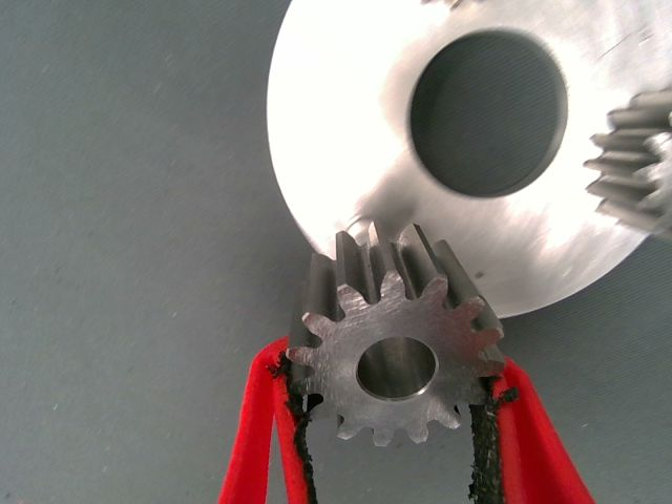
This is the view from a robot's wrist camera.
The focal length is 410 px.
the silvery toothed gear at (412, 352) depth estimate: 0.084 m
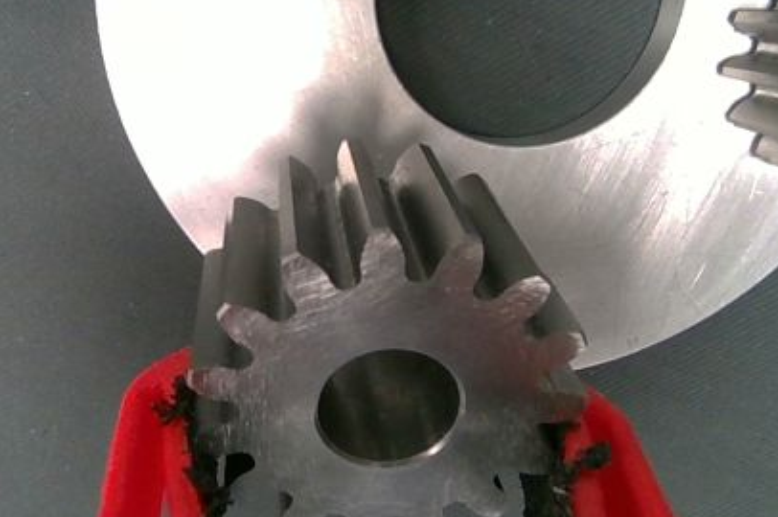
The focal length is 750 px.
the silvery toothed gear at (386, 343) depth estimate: 0.076 m
